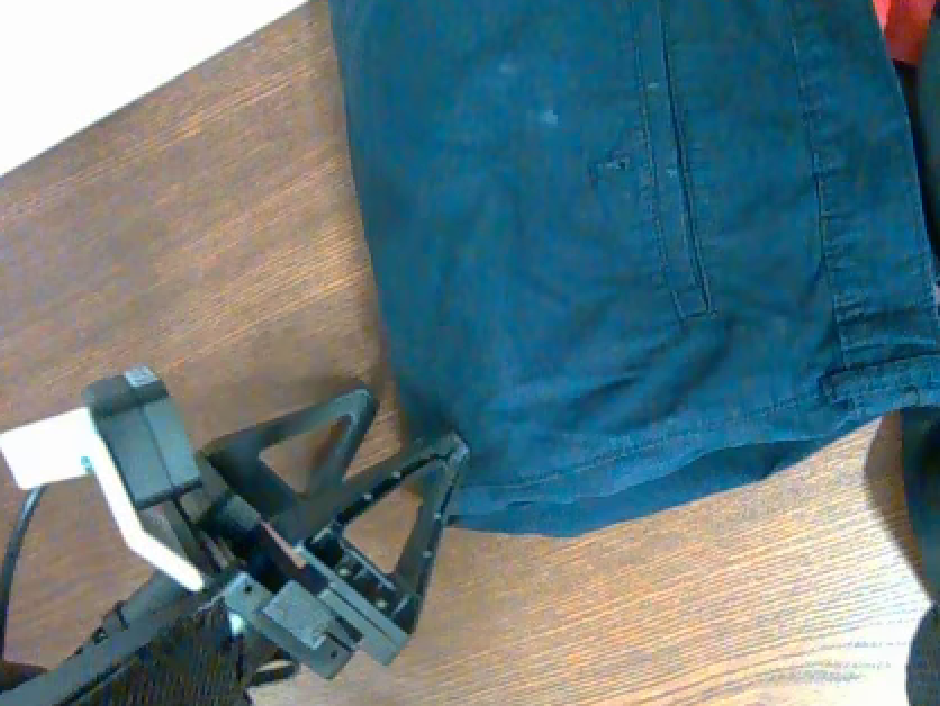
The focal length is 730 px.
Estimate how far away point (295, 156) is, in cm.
39.2
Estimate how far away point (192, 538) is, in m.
0.268
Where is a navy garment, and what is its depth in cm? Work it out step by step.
Position in the image: (633, 156)
Edge pixels: (373, 263), (915, 175)
Apparent size = √((915 - 373)² + (263 - 175)²) = 549 px
True size ≈ 23.6 cm
Depth = focal length × true size / apparent size = 730 × 23.6 / 549 = 31.4 cm
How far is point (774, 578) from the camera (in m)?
0.349
